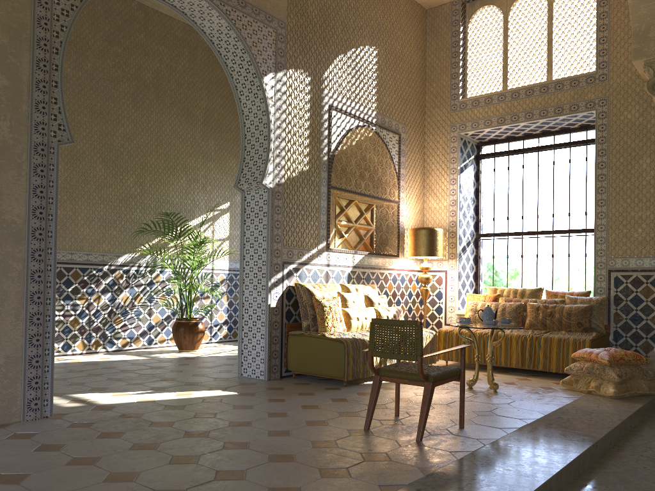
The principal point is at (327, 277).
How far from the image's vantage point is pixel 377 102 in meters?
11.6

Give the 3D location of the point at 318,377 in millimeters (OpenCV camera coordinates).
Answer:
(-156, 1689, 9522)

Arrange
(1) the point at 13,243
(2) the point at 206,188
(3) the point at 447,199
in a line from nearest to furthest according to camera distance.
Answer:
(1) the point at 13,243 < (3) the point at 447,199 < (2) the point at 206,188

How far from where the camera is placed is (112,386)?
8387 mm

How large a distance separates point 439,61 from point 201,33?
6150 mm

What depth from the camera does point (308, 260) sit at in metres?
9.89

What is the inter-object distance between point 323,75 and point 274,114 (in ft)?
5.23

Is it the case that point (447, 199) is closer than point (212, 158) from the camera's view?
Yes

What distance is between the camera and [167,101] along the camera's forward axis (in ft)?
44.6

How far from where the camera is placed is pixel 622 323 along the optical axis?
1040 cm

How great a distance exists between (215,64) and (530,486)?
43.8ft

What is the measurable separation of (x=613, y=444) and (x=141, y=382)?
258 inches

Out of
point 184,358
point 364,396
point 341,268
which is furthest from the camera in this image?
point 184,358

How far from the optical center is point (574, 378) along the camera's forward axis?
28.7 ft

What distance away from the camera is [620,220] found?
10.5m

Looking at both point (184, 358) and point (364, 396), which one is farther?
point (184, 358)

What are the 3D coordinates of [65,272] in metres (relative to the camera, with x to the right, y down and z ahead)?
(-5.40, -0.11, 11.69)

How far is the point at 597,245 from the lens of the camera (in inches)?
421

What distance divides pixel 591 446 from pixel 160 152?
1123 cm

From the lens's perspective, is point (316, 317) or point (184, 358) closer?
point (316, 317)

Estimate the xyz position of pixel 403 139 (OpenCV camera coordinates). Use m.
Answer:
(1.65, -2.99, 12.33)

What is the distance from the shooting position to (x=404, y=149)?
12.4 m

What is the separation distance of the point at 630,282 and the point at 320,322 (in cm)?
580
